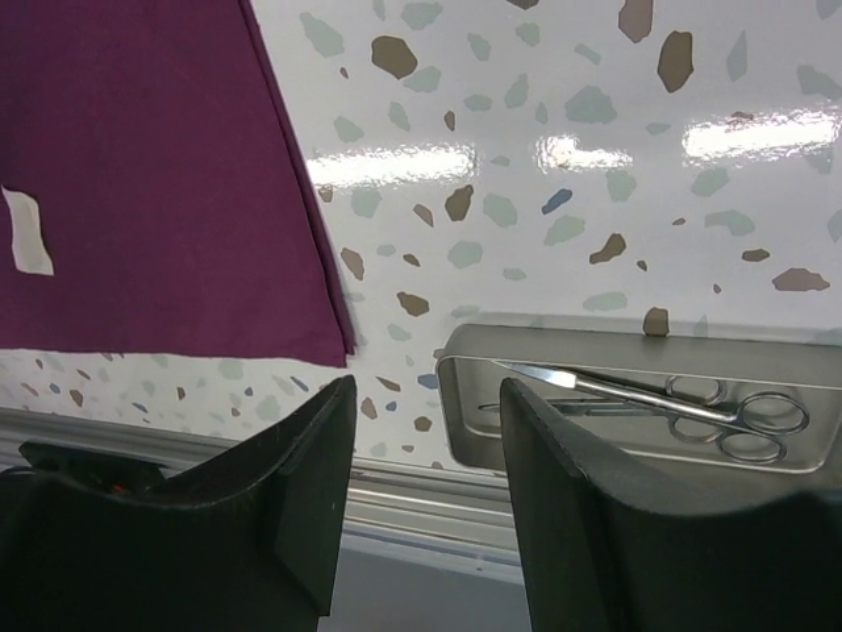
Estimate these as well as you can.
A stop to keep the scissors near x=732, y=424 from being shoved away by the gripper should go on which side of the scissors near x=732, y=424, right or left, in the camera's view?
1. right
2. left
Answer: 1.
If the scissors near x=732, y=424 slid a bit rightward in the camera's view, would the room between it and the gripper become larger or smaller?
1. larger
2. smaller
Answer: 1.
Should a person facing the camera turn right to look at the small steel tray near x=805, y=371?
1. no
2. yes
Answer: 1.
